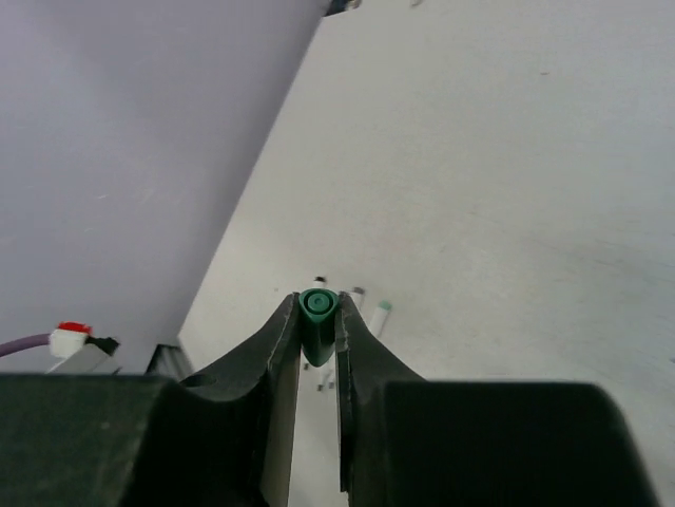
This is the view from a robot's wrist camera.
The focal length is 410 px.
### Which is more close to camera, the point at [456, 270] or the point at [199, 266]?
the point at [456, 270]

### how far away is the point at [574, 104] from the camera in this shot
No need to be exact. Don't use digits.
thirty-four centimetres

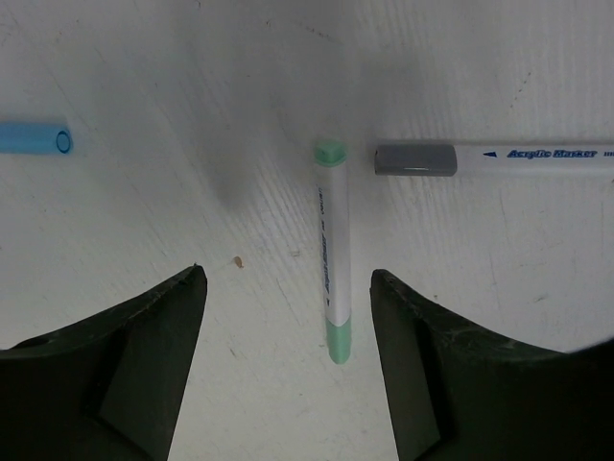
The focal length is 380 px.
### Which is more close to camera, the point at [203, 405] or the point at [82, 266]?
the point at [82, 266]

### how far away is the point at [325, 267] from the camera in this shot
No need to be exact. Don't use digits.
eighteen centimetres

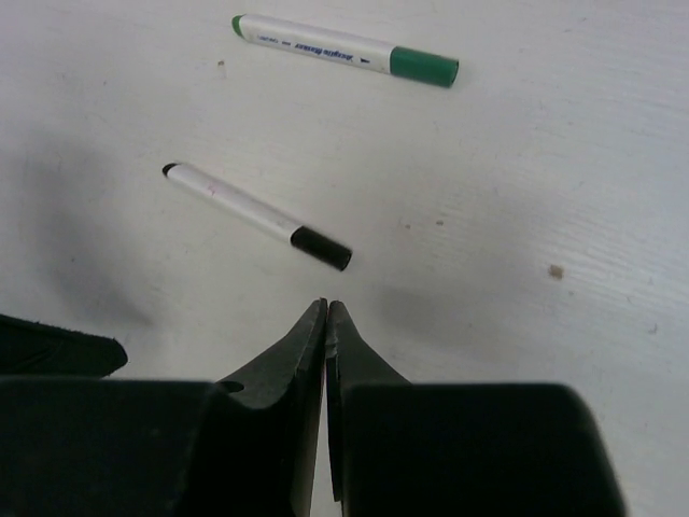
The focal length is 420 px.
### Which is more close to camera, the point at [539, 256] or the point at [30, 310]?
the point at [539, 256]

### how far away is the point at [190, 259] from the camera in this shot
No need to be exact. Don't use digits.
twenty-five centimetres

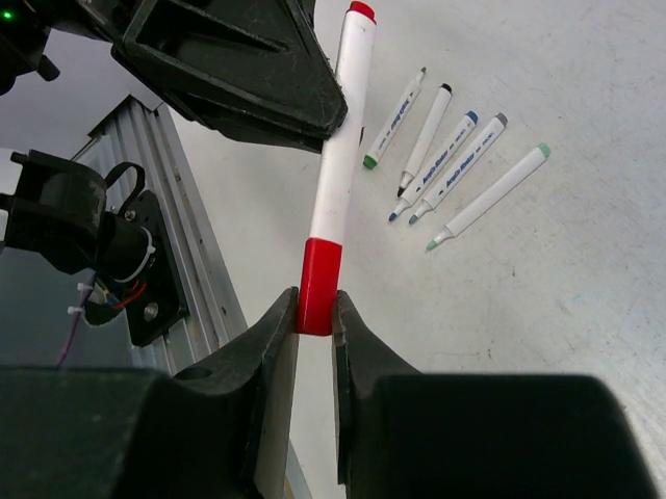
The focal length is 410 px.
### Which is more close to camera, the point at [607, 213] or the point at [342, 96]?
the point at [342, 96]

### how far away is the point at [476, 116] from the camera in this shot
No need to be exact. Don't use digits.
thirty-three centimetres

